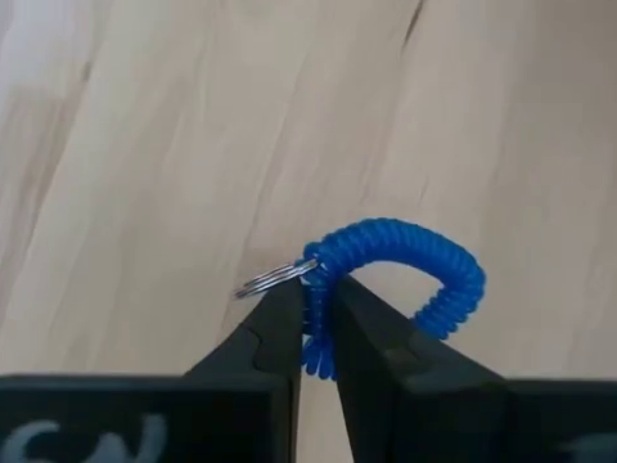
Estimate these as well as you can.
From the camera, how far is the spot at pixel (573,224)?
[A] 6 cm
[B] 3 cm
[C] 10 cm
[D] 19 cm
[D] 19 cm
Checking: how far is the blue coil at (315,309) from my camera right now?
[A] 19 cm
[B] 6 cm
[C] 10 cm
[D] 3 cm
[C] 10 cm
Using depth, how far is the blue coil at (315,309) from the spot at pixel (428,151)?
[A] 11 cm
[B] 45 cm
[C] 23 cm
[A] 11 cm
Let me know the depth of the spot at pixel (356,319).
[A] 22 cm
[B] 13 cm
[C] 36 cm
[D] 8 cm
[D] 8 cm
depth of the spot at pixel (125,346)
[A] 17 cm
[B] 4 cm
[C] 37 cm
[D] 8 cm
[A] 17 cm
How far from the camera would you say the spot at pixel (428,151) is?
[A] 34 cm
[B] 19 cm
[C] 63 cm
[B] 19 cm
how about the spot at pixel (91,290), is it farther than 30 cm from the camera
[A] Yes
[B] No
[B] No
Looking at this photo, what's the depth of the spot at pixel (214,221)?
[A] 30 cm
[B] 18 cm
[B] 18 cm
